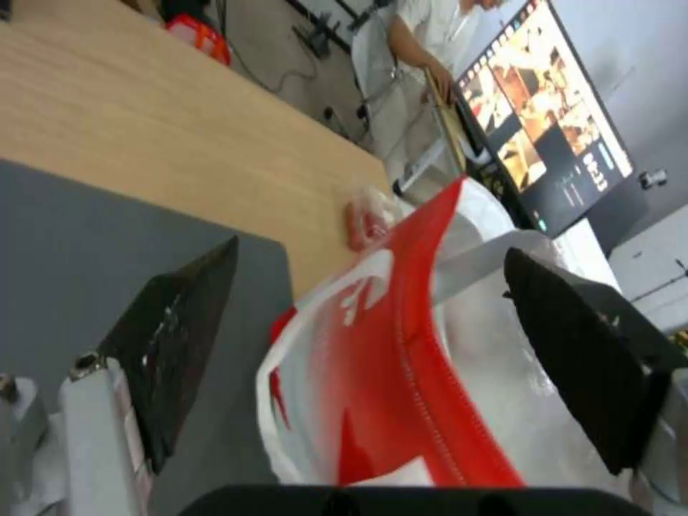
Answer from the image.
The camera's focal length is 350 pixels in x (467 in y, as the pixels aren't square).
What's the z-distance of point (422, 79) from the camera? No need to be exact.
approximately 174 cm

How far off is point (134, 350) from whoever took this picture? No need to be exact.
approximately 8 cm

Quick one: depth of point (411, 86)? No need to be exact.
approximately 177 cm

Depth to point (286, 51), please. No need to be exact.
approximately 252 cm

What depth does the camera see point (1, 244) at? No need to be exact.
approximately 30 cm

